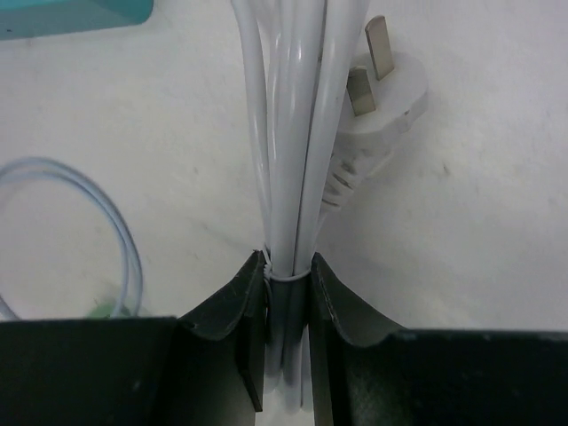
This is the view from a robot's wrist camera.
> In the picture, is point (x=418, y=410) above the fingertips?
No.
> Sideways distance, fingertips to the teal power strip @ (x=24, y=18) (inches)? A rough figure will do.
Left 5 inches.
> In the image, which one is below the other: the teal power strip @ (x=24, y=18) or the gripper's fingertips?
The gripper's fingertips.
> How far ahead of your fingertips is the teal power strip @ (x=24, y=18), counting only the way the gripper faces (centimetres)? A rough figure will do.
About 9 centimetres.
